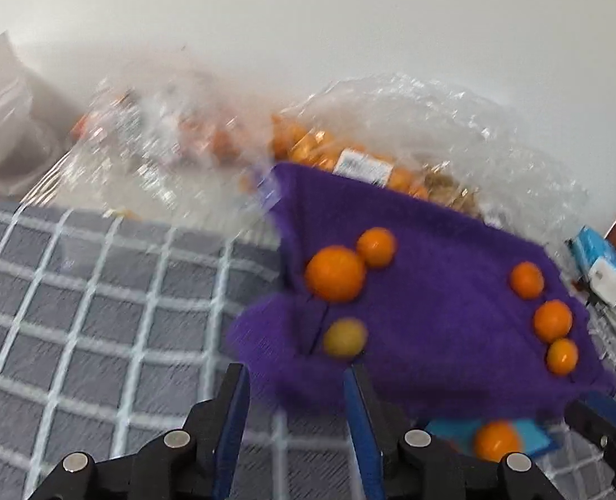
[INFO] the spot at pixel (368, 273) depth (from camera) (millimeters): 269
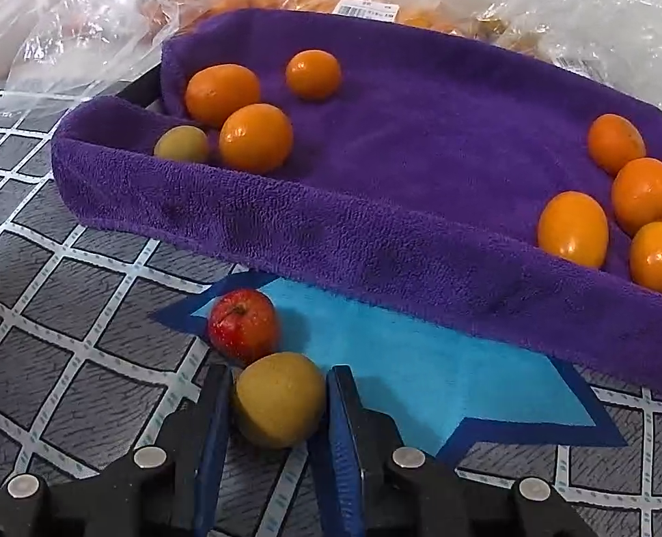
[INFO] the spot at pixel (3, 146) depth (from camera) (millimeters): 210
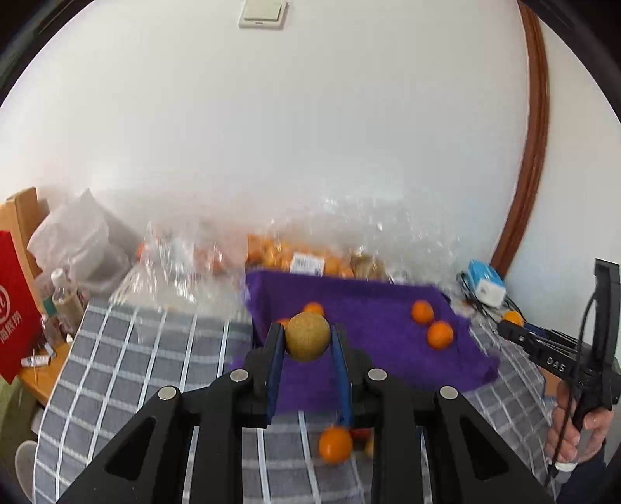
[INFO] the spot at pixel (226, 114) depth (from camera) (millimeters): 370
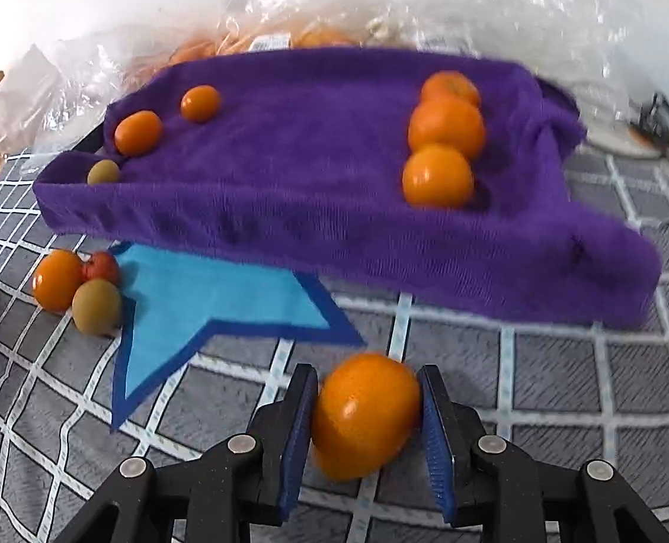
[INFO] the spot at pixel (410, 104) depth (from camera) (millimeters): 246
